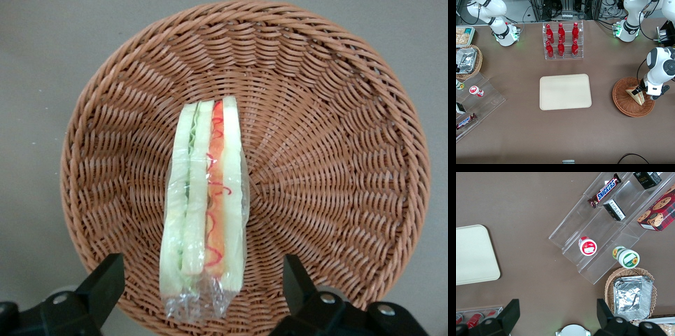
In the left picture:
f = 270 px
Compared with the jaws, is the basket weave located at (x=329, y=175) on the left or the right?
right
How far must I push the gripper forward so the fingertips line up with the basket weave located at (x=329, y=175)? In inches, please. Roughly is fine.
4 inches
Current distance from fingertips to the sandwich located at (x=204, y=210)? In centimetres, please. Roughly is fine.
3 centimetres
